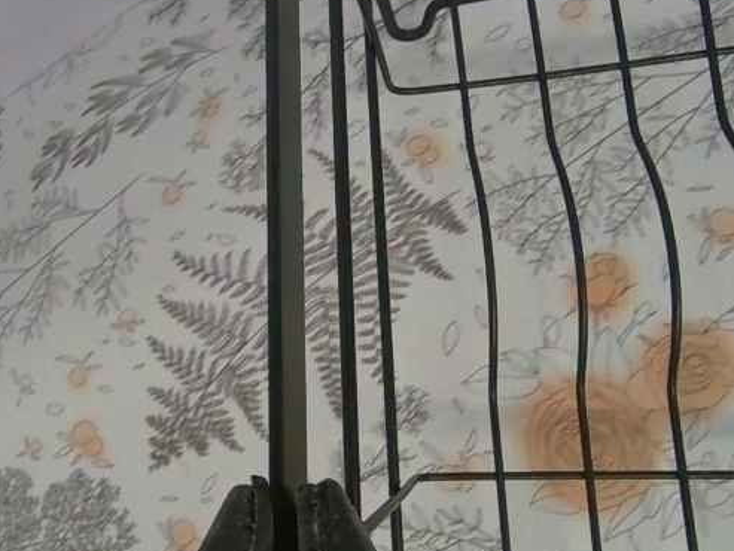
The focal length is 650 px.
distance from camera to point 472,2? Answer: 27.0 cm
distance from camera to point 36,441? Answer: 25.9 cm
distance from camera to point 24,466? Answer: 25.7 cm
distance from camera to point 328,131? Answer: 26.7 cm
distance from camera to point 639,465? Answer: 22.8 cm
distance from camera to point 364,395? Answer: 24.5 cm
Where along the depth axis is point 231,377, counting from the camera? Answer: 25.3 cm
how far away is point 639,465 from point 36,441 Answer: 23.4 cm
